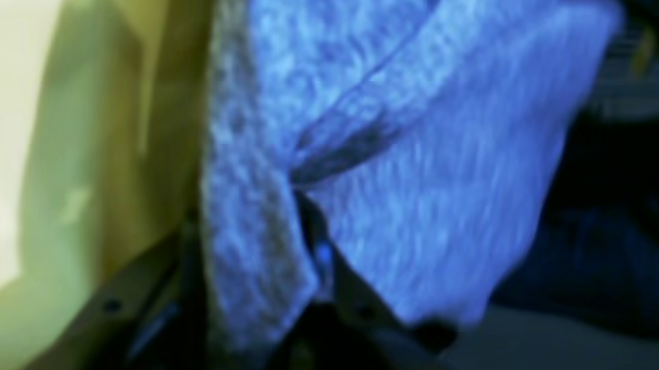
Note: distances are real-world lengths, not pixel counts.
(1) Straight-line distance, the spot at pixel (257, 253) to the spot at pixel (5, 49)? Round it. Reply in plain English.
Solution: The segment joining the spot at pixel (257, 253) and the spot at pixel (5, 49) has a length of 6 cm.
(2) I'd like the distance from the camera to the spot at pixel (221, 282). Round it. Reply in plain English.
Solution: The photo places the spot at pixel (221, 282) at a depth of 9 cm.
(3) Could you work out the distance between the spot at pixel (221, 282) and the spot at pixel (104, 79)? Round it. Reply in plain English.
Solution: The direct distance between the spot at pixel (221, 282) and the spot at pixel (104, 79) works out to 6 cm.
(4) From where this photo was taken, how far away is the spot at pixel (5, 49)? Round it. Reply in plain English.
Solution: The distance from the camera to the spot at pixel (5, 49) is 10 cm.
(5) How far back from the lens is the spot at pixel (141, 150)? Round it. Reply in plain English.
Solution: The spot at pixel (141, 150) is at a depth of 13 cm.
